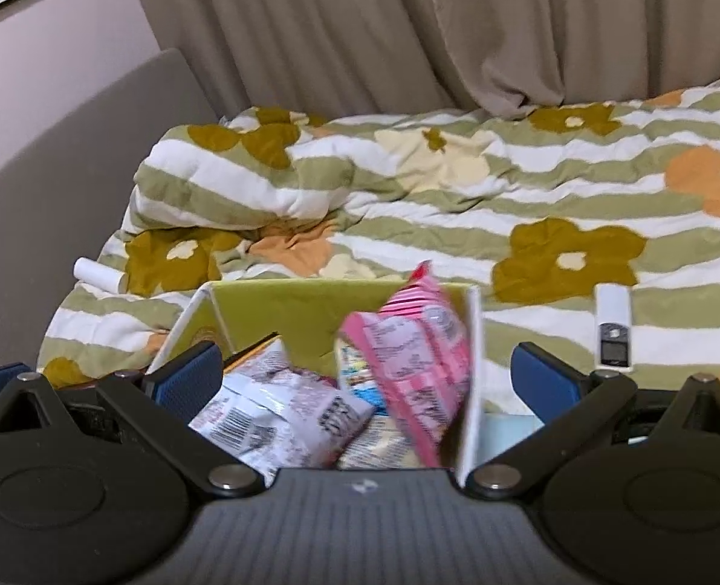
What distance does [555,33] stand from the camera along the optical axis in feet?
3.10

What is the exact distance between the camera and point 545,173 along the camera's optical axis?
879mm

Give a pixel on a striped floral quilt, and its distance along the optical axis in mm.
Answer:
(538, 206), 821 mm

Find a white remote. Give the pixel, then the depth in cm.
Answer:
(613,327), 57.8 cm

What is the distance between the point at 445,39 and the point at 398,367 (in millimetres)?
966

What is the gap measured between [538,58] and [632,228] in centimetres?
61.4

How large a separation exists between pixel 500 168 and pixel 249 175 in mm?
522

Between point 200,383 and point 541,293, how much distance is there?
64.8 centimetres

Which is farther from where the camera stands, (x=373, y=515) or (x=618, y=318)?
(x=618, y=318)

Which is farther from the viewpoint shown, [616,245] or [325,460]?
[616,245]

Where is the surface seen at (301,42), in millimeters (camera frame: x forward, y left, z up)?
(1235, 183, 770)

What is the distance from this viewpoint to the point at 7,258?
815 mm

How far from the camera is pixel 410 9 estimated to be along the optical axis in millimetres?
1051

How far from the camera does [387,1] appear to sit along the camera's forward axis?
3.431 feet

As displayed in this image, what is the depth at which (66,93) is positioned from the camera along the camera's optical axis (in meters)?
1.00

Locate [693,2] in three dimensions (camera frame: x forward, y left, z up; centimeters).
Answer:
(74.9, -89.0, 72.9)

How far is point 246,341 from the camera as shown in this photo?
43.2 cm

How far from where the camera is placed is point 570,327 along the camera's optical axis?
60.5cm

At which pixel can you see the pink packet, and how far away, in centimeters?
[418,352], 26.9 centimeters
